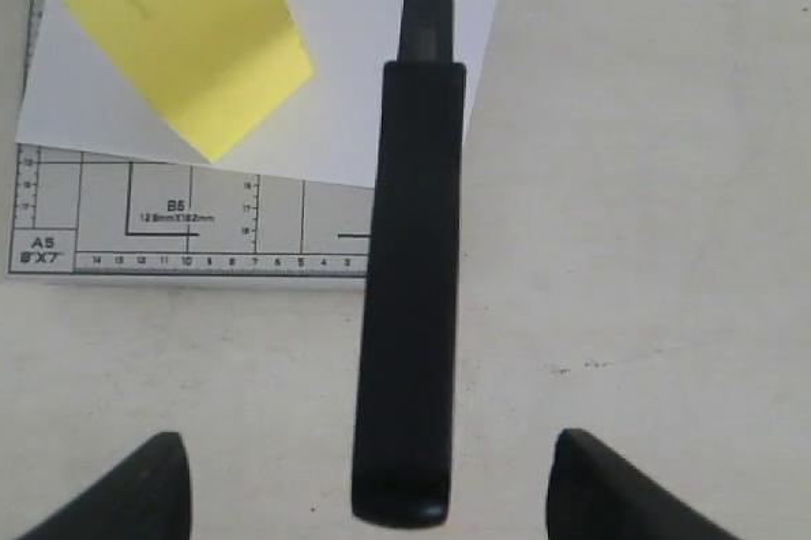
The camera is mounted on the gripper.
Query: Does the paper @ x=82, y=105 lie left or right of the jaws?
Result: Measured against the claw, the paper @ x=82, y=105 lies left.
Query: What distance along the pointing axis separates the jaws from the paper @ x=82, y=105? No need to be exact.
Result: To be level with the paper @ x=82, y=105, the gripper must still advance 22 centimetres.
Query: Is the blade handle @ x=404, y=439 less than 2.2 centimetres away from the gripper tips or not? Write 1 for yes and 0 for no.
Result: 1
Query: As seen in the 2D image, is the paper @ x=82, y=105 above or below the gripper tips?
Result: In the 2D image, the paper @ x=82, y=105 is above the gripper tips.
